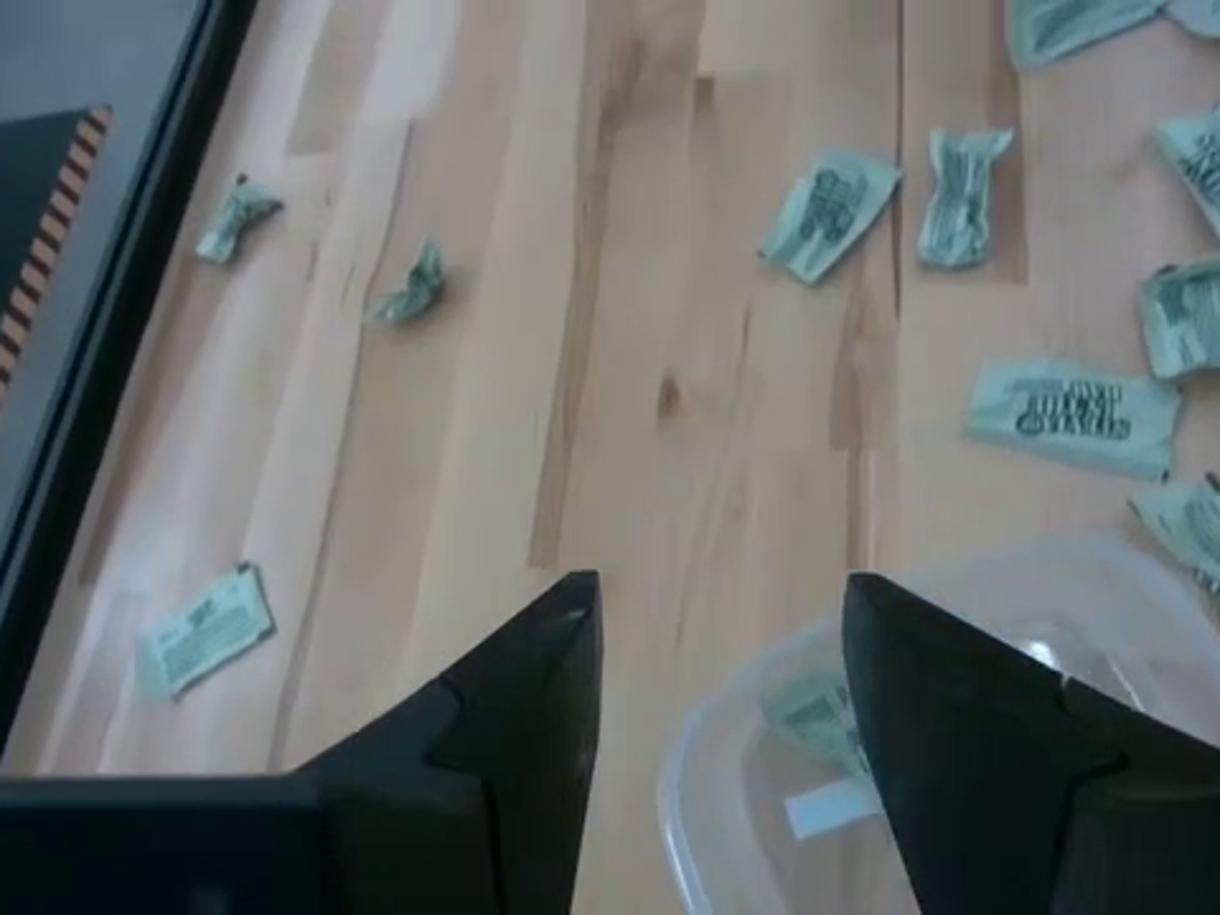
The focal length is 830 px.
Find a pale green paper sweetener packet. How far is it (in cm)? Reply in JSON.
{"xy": [1063, 410], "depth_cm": 26.4}
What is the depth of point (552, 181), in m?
0.364
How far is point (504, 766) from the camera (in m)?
0.061
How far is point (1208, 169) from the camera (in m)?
0.278
